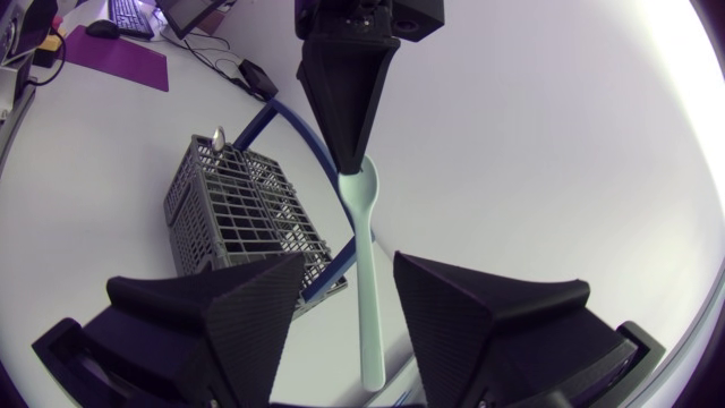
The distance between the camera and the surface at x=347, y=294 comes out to 0.477 metres.
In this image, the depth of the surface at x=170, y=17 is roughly 0.604 metres.
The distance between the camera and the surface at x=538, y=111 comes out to 0.582 metres.
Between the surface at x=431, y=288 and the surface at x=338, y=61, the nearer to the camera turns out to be the surface at x=431, y=288.
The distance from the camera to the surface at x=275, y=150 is 0.716 metres.
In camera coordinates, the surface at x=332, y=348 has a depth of 0.341 metres.
